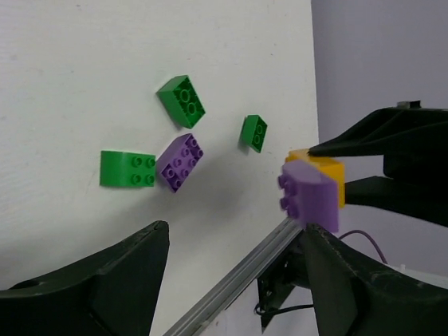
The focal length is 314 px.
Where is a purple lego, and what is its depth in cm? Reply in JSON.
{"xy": [312, 195], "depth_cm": 18.2}
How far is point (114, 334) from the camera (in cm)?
9.1
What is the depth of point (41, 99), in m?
0.24
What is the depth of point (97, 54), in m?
0.27
